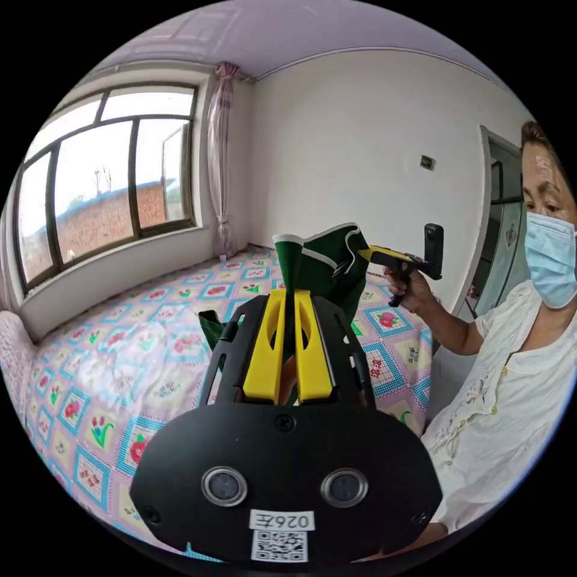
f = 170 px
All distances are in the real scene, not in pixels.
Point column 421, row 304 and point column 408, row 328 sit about 79.4 cm from each other.
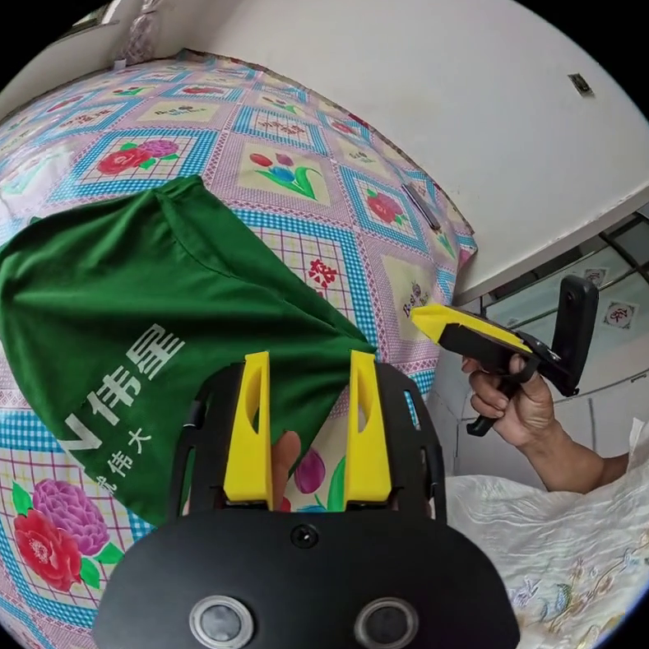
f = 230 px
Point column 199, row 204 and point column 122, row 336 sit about 16.7 cm from each other.
